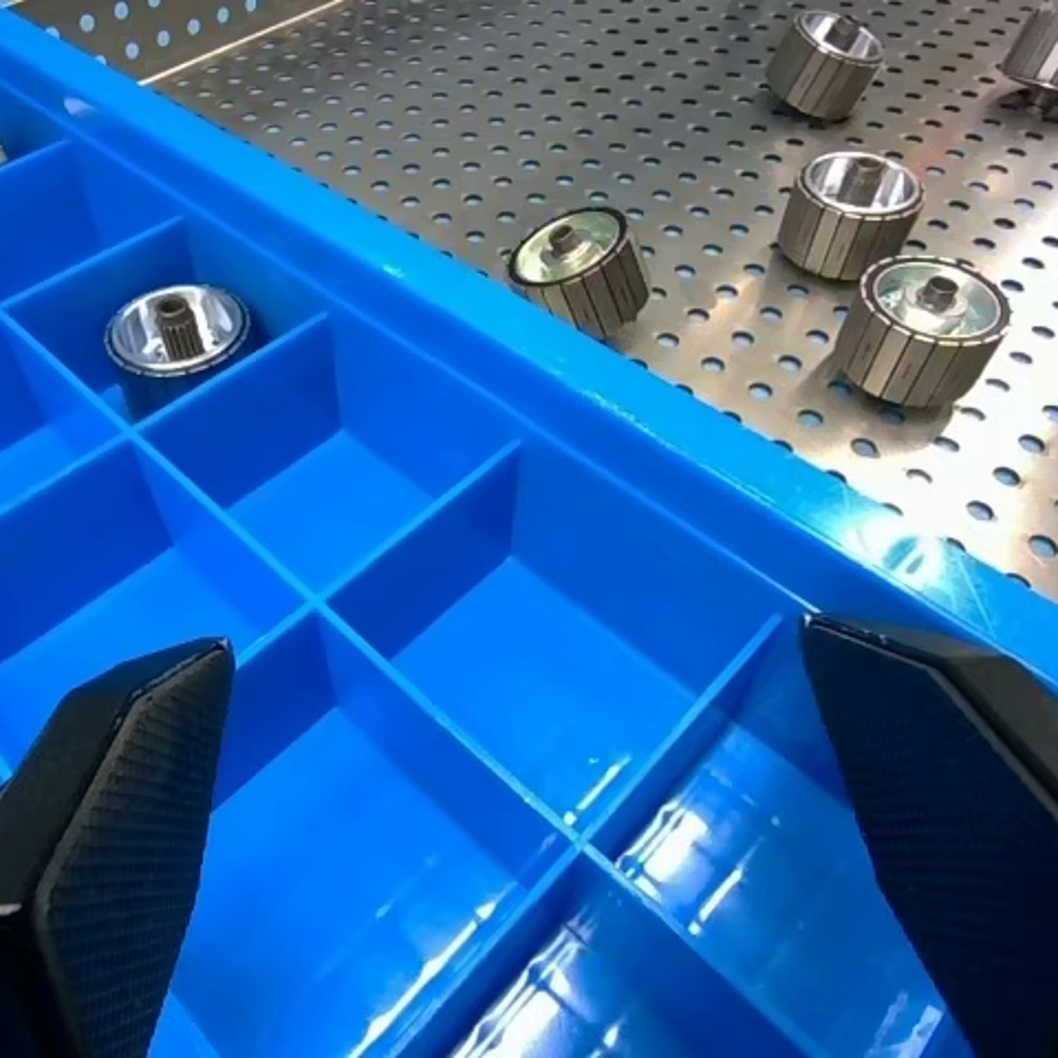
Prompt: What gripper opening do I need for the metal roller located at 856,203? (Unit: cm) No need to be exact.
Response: Around 4 centimeters across.

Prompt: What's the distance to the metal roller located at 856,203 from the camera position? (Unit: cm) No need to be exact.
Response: Its depth is about 30 centimeters.

